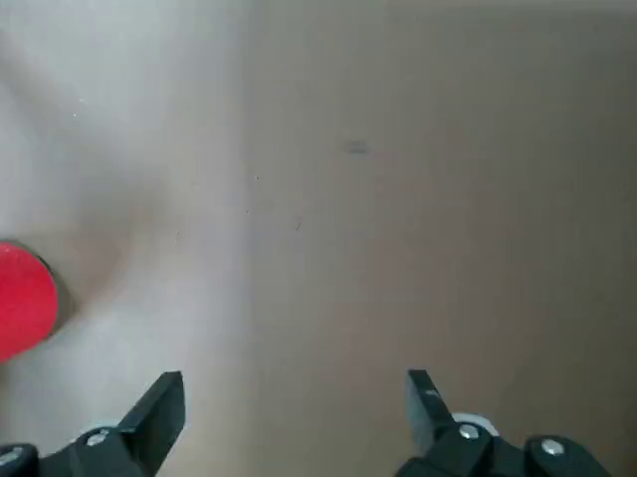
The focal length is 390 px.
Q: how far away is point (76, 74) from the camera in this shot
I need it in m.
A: Roughly 0.597 meters.
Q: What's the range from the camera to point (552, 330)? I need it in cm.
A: Roughly 64.0 centimeters.
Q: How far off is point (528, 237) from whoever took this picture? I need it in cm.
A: Roughly 62.5 centimeters.
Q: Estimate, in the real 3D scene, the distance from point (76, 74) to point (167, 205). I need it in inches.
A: Roughly 9.7 inches.
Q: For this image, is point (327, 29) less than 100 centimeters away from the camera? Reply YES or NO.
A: YES.
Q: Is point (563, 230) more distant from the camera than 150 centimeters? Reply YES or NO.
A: NO.
